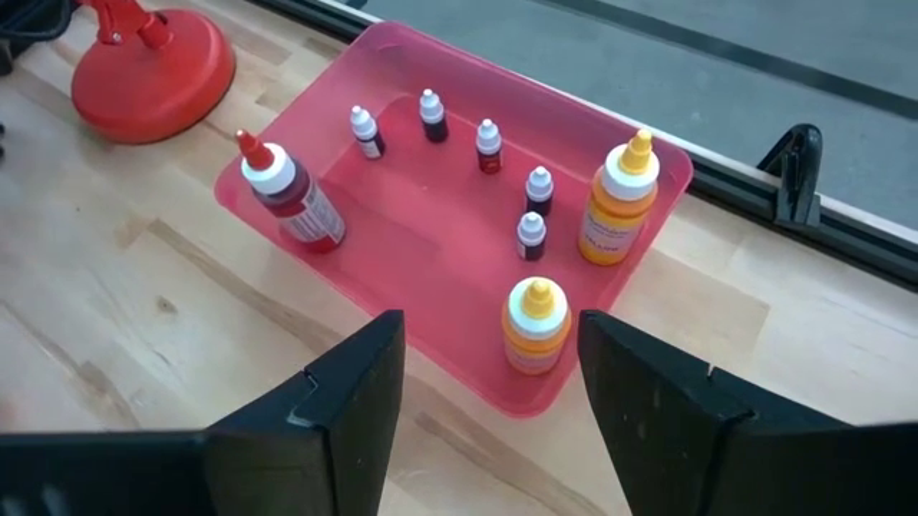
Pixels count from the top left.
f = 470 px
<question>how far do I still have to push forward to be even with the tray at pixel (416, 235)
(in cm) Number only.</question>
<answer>23.6</answer>
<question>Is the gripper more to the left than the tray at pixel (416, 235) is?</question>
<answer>no</answer>
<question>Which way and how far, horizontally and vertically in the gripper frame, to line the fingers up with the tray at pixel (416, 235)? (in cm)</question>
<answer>left 4.1, down 5.3</answer>
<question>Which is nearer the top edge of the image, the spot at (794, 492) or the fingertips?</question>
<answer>the fingertips</answer>
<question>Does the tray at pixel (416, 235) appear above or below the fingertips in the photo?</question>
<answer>above</answer>
